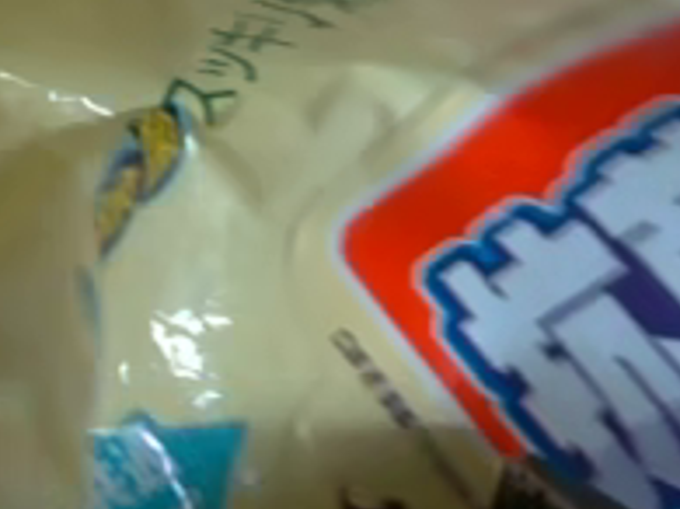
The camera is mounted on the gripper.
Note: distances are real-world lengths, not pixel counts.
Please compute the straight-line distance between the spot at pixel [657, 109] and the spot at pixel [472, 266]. around 19 millimetres
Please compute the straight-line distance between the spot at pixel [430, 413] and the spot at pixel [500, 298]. around 11 millimetres
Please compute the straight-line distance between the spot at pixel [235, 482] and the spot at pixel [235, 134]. around 30 millimetres
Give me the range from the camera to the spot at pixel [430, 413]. around 102 millimetres
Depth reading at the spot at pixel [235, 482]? around 101 millimetres
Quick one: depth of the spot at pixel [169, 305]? around 99 millimetres
